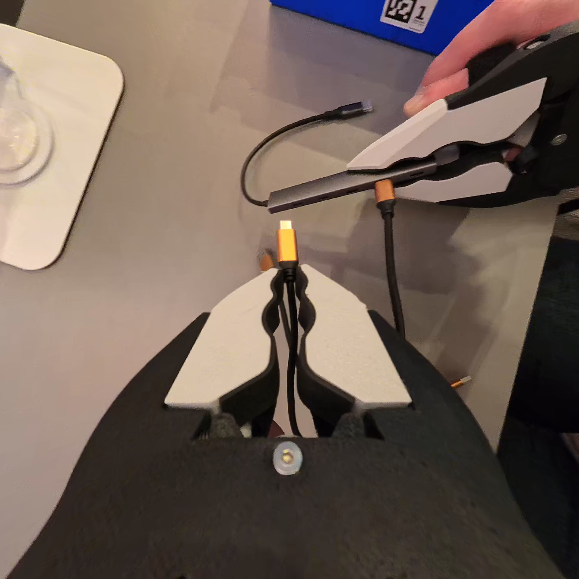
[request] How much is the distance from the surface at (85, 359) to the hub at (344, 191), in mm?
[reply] 283 millimeters
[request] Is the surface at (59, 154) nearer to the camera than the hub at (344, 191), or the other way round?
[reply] the hub at (344, 191)
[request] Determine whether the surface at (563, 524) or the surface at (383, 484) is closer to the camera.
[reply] the surface at (383, 484)
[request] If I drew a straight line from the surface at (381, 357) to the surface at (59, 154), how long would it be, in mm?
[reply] 345 millimeters
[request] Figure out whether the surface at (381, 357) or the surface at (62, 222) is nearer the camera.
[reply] the surface at (381, 357)
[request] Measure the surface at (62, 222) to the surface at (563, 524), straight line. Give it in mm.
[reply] 581 millimeters
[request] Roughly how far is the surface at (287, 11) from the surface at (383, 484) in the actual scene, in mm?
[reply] 374 millimeters
